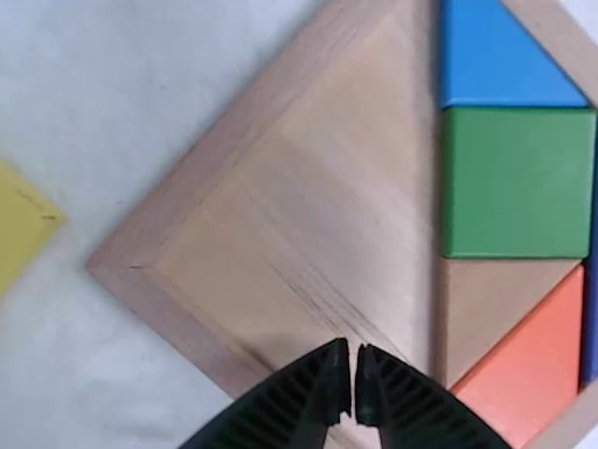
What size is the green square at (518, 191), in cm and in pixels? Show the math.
Physical span ≈ 3.5 cm
Opposite edges: (518, 257), (520, 108)
Span in pixels = √((520 - 518)² + (257 - 108)²) = 149 px
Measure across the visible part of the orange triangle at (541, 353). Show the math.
Physical span ≈ 2.3 cm
Opposite edges: (515, 326), (576, 389)
Span in pixels = √((576 - 515)² + (389 - 326)²) = 88 px
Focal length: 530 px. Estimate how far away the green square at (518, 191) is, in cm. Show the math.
Depth = focal length × physical span / span in pixels = 530 × 3.5 / 149 = 12.4 cm
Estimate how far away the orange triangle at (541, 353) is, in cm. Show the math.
Depth = focal length × physical span / span in pixels = 530 × 2.3 / 88 = 13.9 cm
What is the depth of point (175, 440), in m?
0.137
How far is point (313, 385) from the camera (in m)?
0.107
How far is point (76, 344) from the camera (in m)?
0.132
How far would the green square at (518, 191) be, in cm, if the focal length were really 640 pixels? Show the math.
Depth = focal length × physical span / span in pixels = 640 × 3.5 / 149 = 15.0 cm
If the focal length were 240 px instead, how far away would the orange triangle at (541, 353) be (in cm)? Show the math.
Depth = focal length × physical span / span in pixels = 240 × 2.3 / 88 = 6.3 cm
